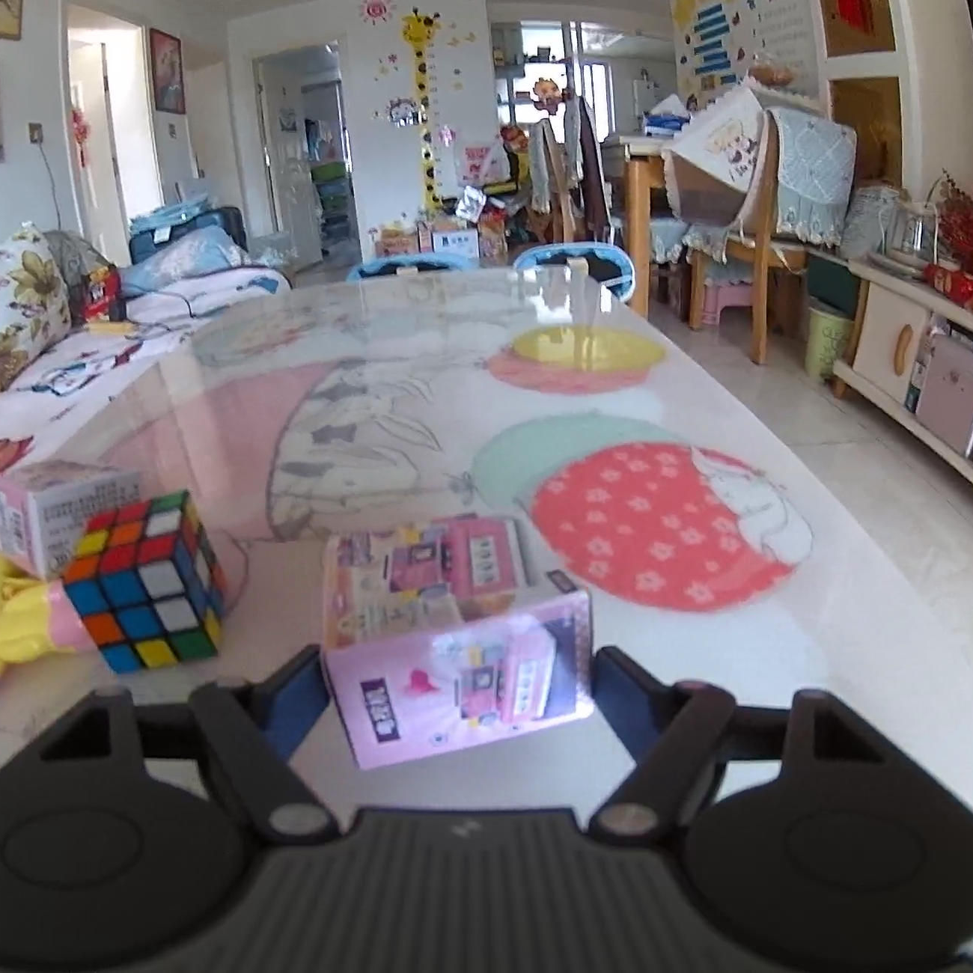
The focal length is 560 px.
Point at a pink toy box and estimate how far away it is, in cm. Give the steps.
Pixel: (460, 643)
Opposite edges: (324, 658), (590, 605)
Size in pixels = √((590 - 324)² + (658 - 605)²) = 271 px
Real size ≈ 5.6 cm
Depth = focal length · real size / size in pixels = 560 · 5.6 / 271 = 11.6 cm
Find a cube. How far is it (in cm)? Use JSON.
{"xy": [144, 580], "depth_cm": 16.5}
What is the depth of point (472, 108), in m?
2.937
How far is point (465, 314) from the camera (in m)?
0.558
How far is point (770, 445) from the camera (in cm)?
29.2
